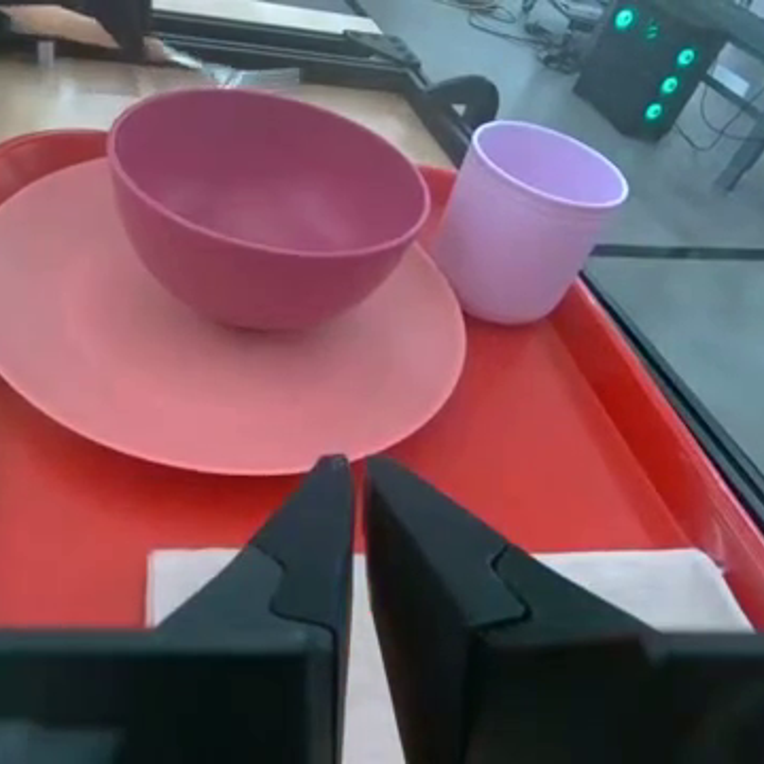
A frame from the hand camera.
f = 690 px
Tell me if the bowl would slide into a 0.08 meters opening without touching the sides.
no
Give the depth of the bowl relative to the camera. In m, please. A rough figure will do.
0.38 meters
Measure how far the napkin seen at (665,584) and the bowl seen at (272,202) are from each other. In m, please. A rough figure will do.
0.26 meters
